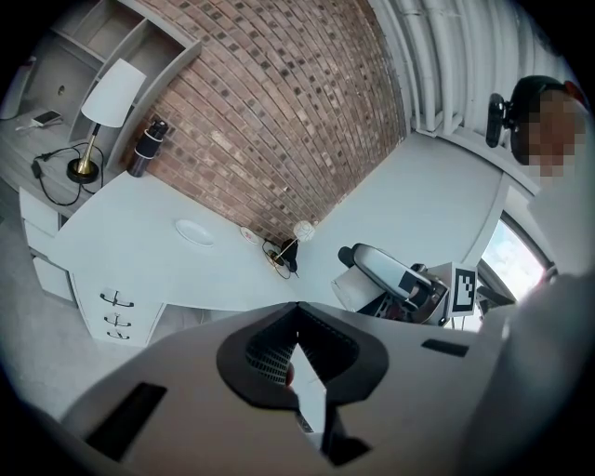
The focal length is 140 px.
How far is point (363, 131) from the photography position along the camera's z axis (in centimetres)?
89.0

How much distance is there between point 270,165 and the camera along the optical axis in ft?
2.523

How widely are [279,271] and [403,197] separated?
3.851 feet

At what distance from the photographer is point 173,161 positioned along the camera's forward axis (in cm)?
50.3

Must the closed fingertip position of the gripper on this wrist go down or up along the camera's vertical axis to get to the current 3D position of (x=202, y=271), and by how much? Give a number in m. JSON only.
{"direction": "down", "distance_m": 0.072}

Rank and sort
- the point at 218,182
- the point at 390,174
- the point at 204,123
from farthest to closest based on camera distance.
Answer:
the point at 390,174
the point at 218,182
the point at 204,123

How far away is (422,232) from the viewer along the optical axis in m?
0.860

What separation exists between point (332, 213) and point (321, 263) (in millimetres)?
489

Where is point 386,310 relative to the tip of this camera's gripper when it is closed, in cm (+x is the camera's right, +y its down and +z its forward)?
(12.0, 5.5, 5.6)

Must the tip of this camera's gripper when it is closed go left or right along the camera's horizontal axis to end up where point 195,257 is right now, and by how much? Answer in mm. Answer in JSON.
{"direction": "left", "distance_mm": 363}

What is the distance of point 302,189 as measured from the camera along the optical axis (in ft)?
3.253

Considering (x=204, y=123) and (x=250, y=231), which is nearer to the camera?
(x=204, y=123)

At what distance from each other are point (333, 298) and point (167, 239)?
3.524 ft

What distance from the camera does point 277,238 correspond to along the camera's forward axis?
118.9 centimetres

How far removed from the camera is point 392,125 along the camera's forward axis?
0.961 metres

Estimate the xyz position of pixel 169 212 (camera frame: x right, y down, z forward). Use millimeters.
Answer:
(-520, -93, 458)

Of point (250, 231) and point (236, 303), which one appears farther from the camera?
point (250, 231)

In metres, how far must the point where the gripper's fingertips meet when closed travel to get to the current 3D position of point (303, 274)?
1.121

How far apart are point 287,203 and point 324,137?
522mm

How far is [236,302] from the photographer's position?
0.442 m

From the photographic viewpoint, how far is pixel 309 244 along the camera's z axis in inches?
51.14

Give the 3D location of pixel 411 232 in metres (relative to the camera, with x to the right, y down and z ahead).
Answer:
(0.886, -0.016, 0.906)

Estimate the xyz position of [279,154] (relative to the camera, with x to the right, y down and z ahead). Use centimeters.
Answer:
(-9.9, -47.2, 75.6)

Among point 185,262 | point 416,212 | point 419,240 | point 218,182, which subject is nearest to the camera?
point 185,262

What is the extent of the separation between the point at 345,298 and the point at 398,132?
174.0cm

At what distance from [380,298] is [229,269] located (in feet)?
1.794

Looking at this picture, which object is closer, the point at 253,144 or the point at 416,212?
the point at 253,144
